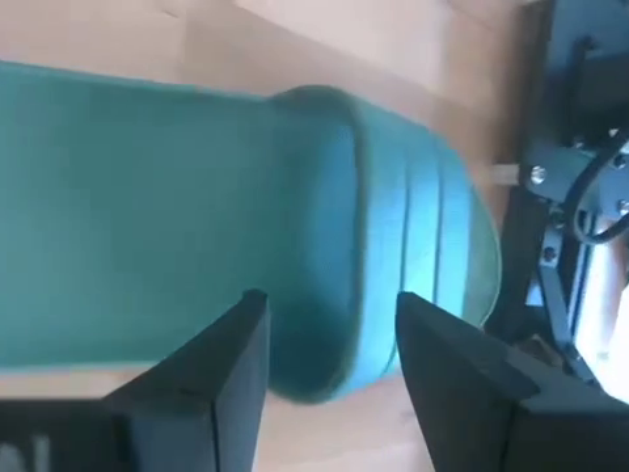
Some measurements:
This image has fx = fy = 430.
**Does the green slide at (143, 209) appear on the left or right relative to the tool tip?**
left

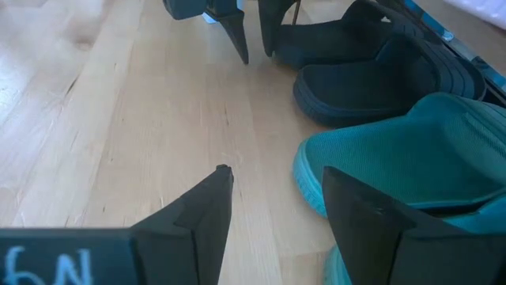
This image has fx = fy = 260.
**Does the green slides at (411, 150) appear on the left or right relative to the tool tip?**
right

